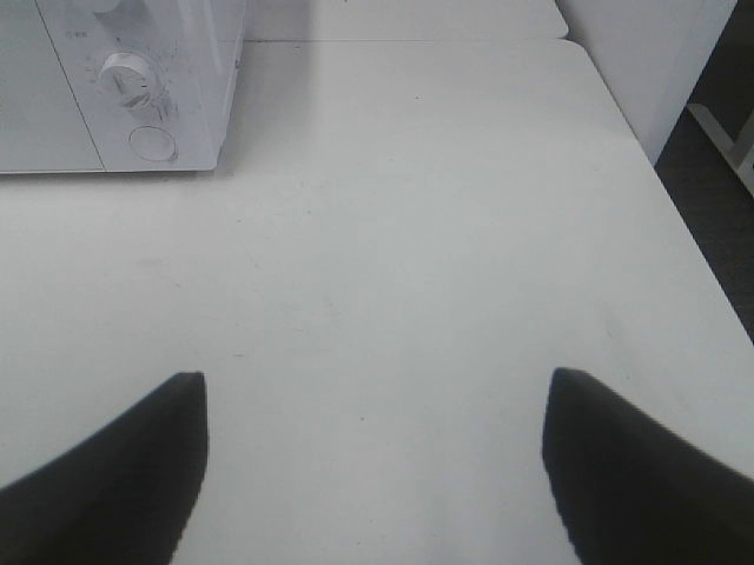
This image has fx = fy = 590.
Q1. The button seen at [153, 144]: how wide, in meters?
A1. Roughly 0.036 m.

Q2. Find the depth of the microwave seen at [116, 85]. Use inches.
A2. Roughly 16.8 in.

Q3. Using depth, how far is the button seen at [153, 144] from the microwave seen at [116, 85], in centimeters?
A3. Roughly 6.7 cm.

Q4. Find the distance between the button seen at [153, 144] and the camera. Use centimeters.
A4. Roughly 48.7 cm.

